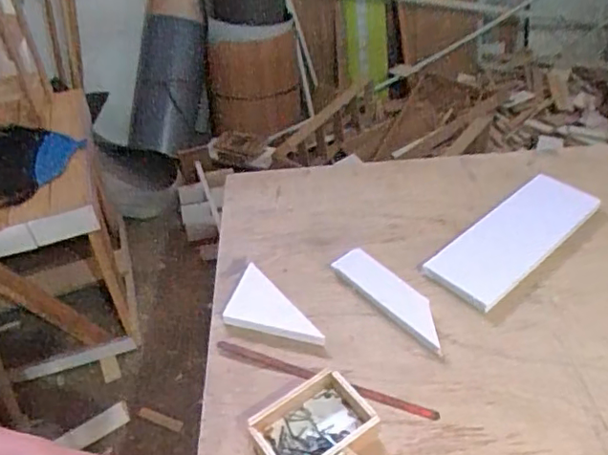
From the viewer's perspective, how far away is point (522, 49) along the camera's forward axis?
2.338 metres

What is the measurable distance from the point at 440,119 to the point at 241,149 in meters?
0.775

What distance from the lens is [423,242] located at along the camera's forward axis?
2.954 feet

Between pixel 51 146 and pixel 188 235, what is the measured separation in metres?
0.591

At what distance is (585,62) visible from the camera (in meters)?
2.148

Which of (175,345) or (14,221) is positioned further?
(175,345)

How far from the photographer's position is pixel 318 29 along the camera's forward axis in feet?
6.098

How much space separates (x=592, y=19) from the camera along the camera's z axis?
2.161 metres

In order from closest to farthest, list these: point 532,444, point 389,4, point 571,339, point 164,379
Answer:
1. point 532,444
2. point 571,339
3. point 164,379
4. point 389,4

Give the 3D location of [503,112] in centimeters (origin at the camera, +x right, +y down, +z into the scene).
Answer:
(78.9, -45.6, 221.4)

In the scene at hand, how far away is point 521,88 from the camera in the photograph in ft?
7.258

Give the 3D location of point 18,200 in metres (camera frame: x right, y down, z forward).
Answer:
(-0.736, -0.070, 1.441)

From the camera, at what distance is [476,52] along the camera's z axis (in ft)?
7.548

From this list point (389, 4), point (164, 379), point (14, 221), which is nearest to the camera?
point (14, 221)

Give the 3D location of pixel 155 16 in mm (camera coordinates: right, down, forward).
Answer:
(-610, -864, 2292)

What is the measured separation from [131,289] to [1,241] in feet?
1.833

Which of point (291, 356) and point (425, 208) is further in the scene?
point (425, 208)

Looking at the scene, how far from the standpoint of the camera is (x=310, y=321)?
2.584 ft

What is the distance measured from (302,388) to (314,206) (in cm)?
37.9

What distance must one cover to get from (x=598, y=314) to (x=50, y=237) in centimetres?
118.7

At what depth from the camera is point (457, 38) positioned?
2240 mm

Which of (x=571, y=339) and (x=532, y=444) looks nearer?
(x=532, y=444)

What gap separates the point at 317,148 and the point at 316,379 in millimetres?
1614
